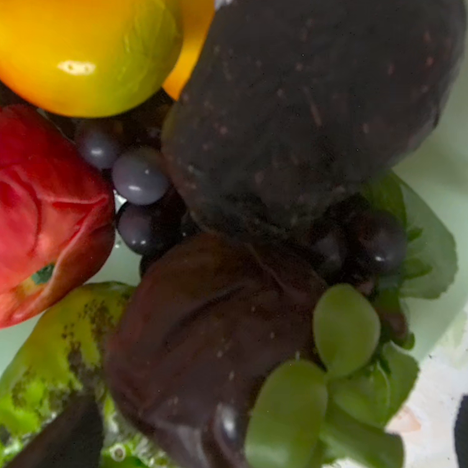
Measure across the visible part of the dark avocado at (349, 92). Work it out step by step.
Real size ≈ 5.6 cm
Edges: (208, 36), (435, 126)
Size in the image = √((435 − 208)² + (126 − 36)²) = 244 px
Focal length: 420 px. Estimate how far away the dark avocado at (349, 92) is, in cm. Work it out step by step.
Depth = focal length × real size ÷ size in the image = 420 × 5.6 ÷ 244 = 9.6 cm
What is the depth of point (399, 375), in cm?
10.8
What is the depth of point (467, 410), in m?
0.088
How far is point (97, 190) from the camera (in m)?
0.142
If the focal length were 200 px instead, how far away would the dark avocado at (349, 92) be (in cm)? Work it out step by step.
Depth = focal length × real size ÷ size in the image = 200 × 5.6 ÷ 244 = 4.6 cm
